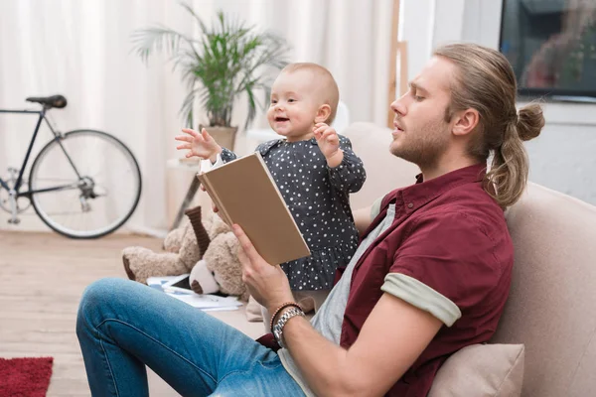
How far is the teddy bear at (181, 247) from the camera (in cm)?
222.5
